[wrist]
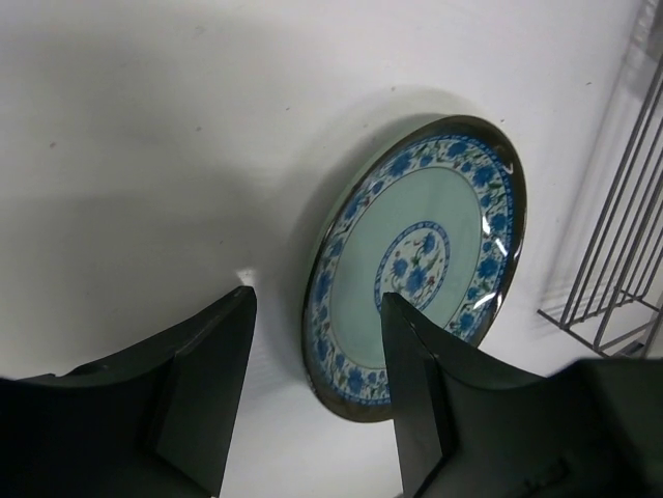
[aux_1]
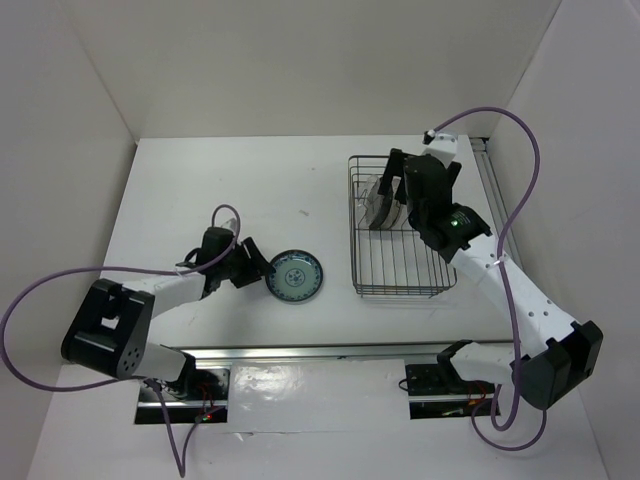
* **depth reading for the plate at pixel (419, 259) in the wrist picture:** 20 cm.
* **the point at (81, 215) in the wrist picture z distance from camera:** 11 cm.
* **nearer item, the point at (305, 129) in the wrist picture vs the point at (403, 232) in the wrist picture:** The point at (305, 129) in the wrist picture.
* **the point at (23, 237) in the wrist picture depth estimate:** 10 cm.
